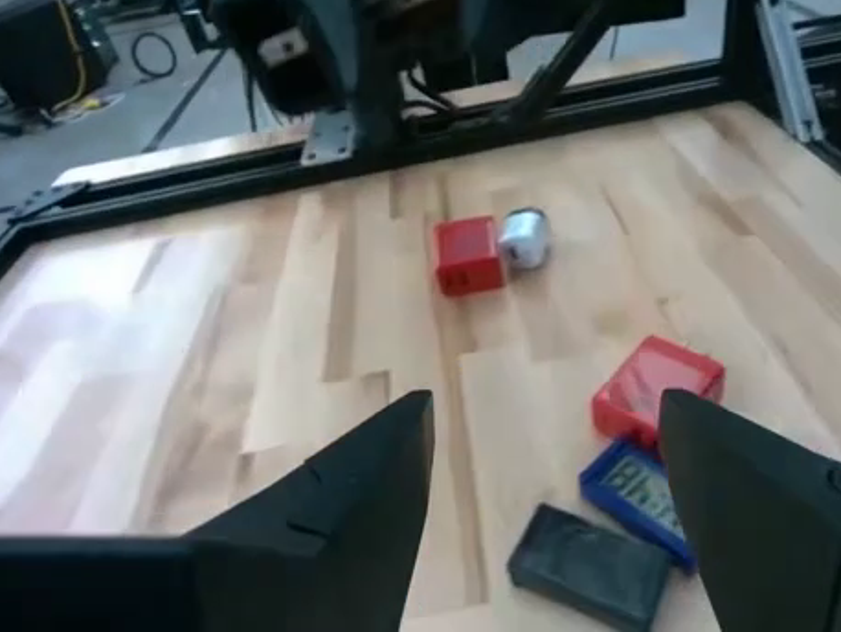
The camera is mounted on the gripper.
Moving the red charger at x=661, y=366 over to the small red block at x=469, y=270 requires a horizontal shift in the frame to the left.
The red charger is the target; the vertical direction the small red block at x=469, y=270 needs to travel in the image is down.
